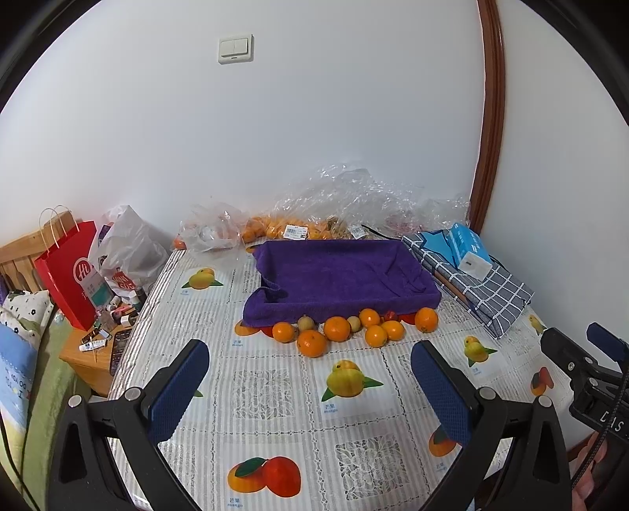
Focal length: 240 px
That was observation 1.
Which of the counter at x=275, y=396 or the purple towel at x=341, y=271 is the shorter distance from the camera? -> the counter
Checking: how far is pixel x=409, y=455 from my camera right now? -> 21.2 centimetres
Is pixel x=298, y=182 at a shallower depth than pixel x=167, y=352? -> no
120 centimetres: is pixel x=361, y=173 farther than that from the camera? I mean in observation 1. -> no
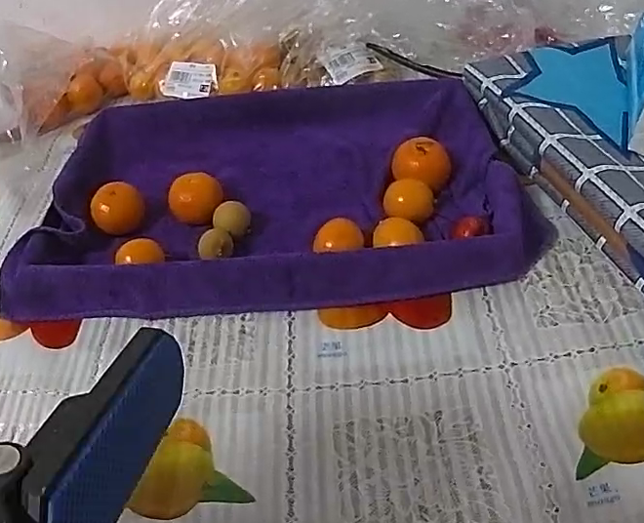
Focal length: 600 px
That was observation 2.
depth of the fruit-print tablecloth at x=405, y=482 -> 28.3 centimetres
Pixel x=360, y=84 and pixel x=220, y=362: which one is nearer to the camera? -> pixel x=220, y=362
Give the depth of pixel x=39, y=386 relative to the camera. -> 34.7 centimetres
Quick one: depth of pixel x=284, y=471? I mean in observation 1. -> 19.9 centimetres
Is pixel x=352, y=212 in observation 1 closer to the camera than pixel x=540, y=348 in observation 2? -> no
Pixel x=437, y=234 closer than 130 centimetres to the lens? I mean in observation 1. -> yes
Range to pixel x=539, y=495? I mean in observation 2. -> 26.5 centimetres
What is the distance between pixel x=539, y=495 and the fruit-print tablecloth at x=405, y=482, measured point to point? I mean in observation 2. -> 6.6 centimetres
